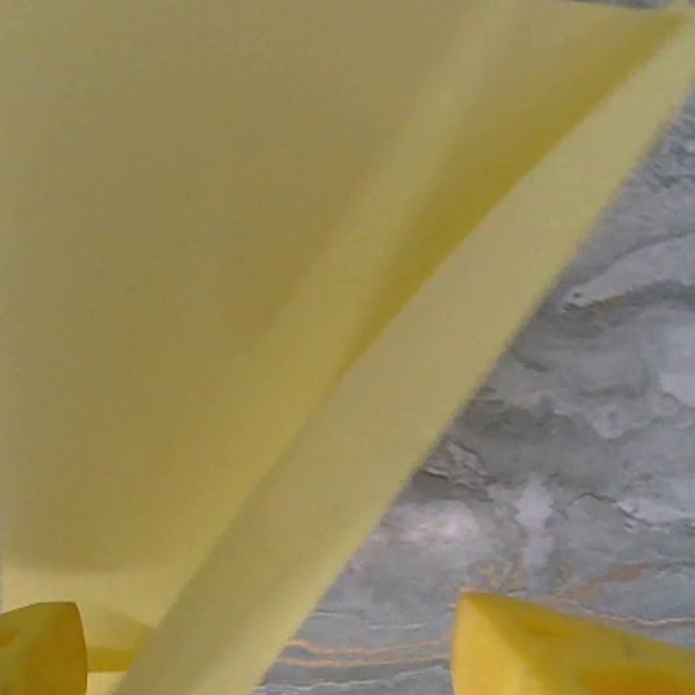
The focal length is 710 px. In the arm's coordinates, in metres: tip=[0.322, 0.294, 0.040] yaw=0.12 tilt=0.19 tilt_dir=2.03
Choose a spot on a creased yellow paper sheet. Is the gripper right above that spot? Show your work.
Creased yellow paper sheet: at (287, 193)
Going straight down, the gripper lands at: (278, 556)
Gap right in the picture ≈ 0.002 m
Gap up in the picture ≈ 0.056 m
Picture right, in the arm's axes = (cos(yaw), sin(yaw)) = (cos(0.12), sin(0.12)) = (0.993, 0.120)
Picture up, in the arm's axes = (-sin(yaw), cos(yaw)) = (-0.120, 0.993)
Move = gap right × picture right + gap up × picture up = 0.002 × (0.993, 0.120) + 0.056 × (-0.120, 0.993) = (-0.005, 0.056) m
Goal = tip + move = (0.322, 0.294) + (-0.005, 0.056) = (0.317, 0.350) m
Distance to move = √((-0.005)² + 0.056²) = 0.056 m
Lined up (within 0.02 m)? 0.056 ≥ 0.02, so no
